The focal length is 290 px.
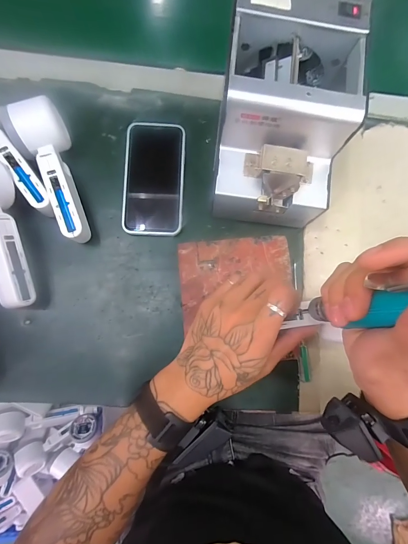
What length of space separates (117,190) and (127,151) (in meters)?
0.052

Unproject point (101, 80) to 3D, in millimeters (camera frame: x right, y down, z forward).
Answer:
(-131, -245, 397)

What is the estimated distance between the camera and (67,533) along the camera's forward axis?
9.98 inches

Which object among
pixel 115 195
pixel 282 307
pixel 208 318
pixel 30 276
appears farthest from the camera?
pixel 115 195

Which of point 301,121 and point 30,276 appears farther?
point 30,276

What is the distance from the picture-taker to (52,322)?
35.8 cm

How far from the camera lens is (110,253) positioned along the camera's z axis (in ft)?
1.228

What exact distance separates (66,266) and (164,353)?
15.9cm

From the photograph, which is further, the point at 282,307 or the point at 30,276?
the point at 30,276

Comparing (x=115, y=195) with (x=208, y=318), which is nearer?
(x=208, y=318)

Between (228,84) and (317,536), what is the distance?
469 millimetres

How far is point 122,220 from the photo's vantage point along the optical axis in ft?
1.226

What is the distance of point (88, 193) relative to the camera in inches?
15.21

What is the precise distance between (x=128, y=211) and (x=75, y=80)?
0.592 ft

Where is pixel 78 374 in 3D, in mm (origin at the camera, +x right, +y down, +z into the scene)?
(-148, 123, 350)

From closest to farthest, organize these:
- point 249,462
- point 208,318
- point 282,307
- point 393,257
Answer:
1. point 393,257
2. point 282,307
3. point 208,318
4. point 249,462

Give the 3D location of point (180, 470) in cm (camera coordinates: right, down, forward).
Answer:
(-3.5, 30.4, 43.5)

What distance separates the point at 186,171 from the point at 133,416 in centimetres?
29.2

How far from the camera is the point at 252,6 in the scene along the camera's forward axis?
26.4cm

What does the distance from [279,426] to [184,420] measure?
0.961 ft

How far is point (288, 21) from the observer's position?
0.269 metres

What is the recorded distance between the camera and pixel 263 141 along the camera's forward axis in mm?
311

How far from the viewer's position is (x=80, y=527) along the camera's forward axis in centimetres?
25.5
